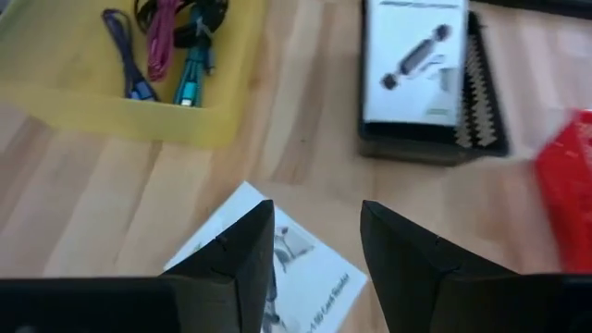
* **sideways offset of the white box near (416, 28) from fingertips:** right by 89 millimetres
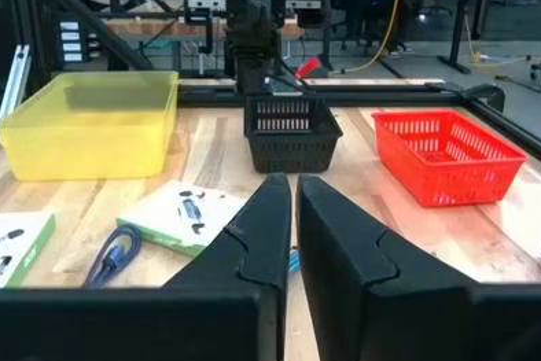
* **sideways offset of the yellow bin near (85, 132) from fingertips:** left by 198 millimetres
